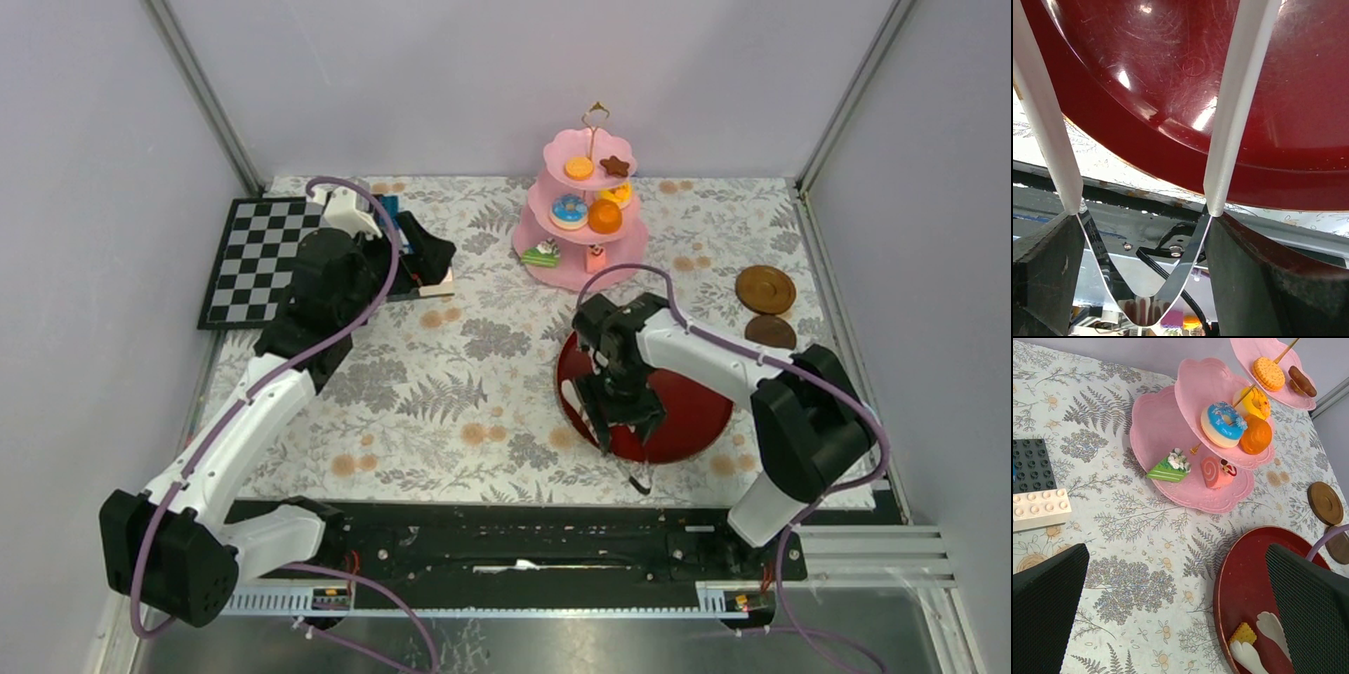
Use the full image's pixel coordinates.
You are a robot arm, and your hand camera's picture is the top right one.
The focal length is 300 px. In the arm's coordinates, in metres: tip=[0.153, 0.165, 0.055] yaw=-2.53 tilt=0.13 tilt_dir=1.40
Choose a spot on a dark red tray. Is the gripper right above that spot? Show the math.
Dark red tray: at (1301, 105)
Going straight down, the gripper lands at: (1149, 156)
Error right in the picture ≈ 0.075 m
Error up in the picture ≈ 0.027 m
Picture right, in the arm's axes = (cos(yaw), sin(yaw)) = (cos(-2.53), sin(-2.53)) = (-0.819, -0.574)
Picture up, in the arm's axes = (-sin(yaw), cos(yaw)) = (0.574, -0.819)
Move = error right · picture right + error up · picture up = 0.075 · (-0.819, -0.574) + 0.027 · (0.574, -0.819) = (-0.046, -0.065) m
New position = tip + move = (0.153, 0.165) + (-0.046, -0.065) = (0.107, 0.100) m
Distance to move = √((-0.046)² + (-0.065)²) = 0.080 m
Lined up (within 0.02 m)? 0.080 ≥ 0.02, so no
